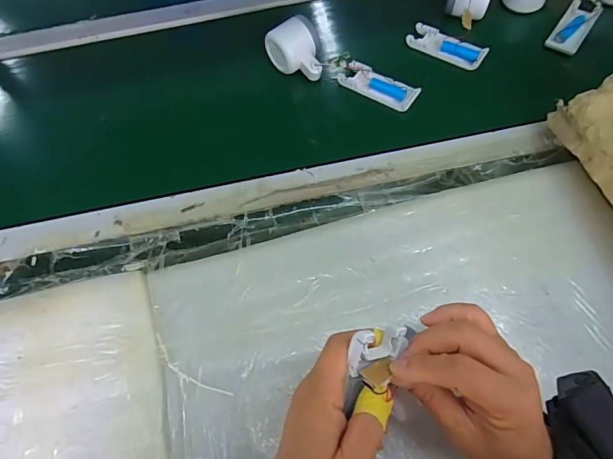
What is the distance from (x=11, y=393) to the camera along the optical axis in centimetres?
36.4

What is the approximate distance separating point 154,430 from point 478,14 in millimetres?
623

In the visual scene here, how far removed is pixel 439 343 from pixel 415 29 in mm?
461

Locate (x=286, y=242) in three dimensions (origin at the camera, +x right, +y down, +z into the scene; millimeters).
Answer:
(-22, 14, 420)

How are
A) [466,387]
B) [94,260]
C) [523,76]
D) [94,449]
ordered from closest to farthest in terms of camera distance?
1. [466,387]
2. [94,449]
3. [94,260]
4. [523,76]

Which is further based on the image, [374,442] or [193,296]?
[193,296]

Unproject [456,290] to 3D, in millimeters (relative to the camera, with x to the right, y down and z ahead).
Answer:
(147, 60, 386)

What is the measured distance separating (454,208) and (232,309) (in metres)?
0.256

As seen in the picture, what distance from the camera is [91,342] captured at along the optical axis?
0.379 metres

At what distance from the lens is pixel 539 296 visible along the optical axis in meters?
0.381

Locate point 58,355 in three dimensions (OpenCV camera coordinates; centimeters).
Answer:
(-23.7, 12.0, 37.5)

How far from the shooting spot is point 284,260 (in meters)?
0.412

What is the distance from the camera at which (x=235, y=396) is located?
14.40 inches

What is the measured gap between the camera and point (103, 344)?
0.380 metres

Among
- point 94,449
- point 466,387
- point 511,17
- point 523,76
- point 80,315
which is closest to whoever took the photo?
point 466,387

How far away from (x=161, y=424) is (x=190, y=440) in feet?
0.098

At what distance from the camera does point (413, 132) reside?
509 millimetres

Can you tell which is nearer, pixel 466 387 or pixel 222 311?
pixel 466 387

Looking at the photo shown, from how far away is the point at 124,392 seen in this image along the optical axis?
0.362 metres

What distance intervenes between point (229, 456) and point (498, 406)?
23.2cm

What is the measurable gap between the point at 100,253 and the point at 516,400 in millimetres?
413

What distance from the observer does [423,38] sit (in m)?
0.533
